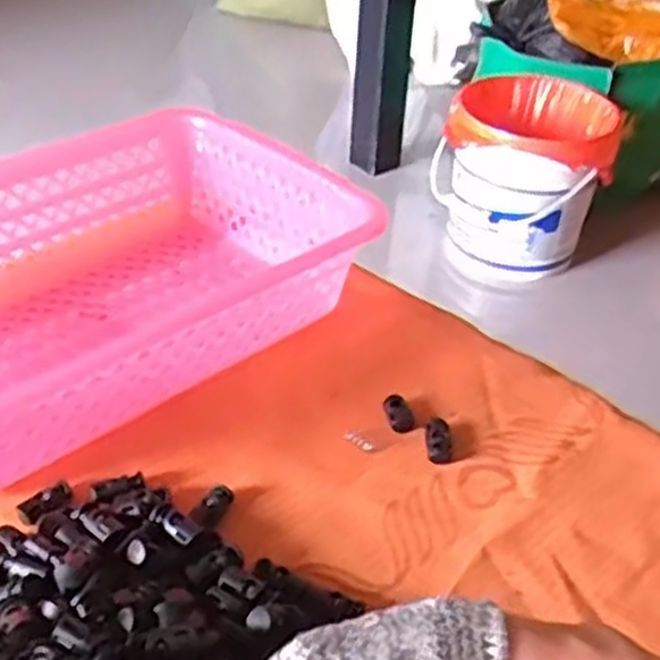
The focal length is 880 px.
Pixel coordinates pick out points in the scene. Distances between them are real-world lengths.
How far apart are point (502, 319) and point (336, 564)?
127.3 cm

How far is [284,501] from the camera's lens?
44.3 centimetres

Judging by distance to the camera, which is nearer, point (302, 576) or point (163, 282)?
point (302, 576)

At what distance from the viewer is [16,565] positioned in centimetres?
38.1

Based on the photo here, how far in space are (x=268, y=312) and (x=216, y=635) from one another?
213mm

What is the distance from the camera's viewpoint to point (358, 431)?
19.16 inches

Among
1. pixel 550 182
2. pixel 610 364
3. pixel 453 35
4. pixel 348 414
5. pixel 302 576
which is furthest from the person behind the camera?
pixel 453 35

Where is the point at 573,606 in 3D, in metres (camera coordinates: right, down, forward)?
(0.112, 0.128, 0.399)

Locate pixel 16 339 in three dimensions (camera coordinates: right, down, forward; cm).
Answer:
(-19.2, 0.6, 53.9)

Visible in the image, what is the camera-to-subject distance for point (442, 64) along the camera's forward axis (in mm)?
2159

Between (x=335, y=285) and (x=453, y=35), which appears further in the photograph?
(x=453, y=35)

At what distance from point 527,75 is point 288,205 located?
3.476 ft

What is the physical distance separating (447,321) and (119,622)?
12.09 inches

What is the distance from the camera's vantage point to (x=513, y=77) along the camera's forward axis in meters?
1.53

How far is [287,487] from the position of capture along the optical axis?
1.482ft

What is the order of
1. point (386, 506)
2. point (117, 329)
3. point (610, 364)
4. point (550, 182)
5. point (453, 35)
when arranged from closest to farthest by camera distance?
1. point (386, 506)
2. point (117, 329)
3. point (550, 182)
4. point (610, 364)
5. point (453, 35)

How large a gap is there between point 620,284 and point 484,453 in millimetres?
1269

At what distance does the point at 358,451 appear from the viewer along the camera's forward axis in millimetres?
474

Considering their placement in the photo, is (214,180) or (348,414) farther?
(214,180)

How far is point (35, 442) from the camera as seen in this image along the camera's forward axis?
1.415 ft

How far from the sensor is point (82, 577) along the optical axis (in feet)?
1.19

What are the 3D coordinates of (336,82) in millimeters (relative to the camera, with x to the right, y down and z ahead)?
(16, -627, 2275)

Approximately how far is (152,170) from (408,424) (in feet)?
0.92
